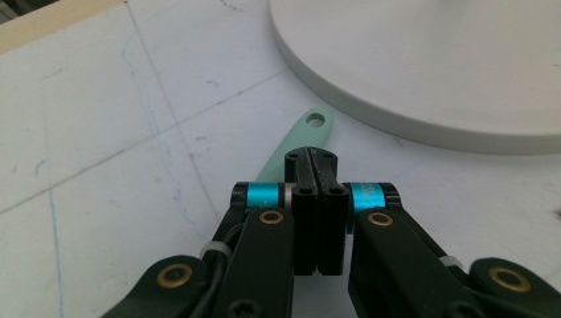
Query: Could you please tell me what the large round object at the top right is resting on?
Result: A white, marked surface
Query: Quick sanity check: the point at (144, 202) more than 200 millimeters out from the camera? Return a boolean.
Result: False
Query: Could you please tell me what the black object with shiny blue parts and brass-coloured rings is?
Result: It is a robotic gripper.
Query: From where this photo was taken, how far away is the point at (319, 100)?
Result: 134 millimeters.
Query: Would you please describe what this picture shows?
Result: A black robotic gripper with blue accents is over a pale green handle with a hole in its end, on a white surface marked with lines, near a large round white object.
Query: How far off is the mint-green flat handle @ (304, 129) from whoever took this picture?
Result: 116 millimeters.
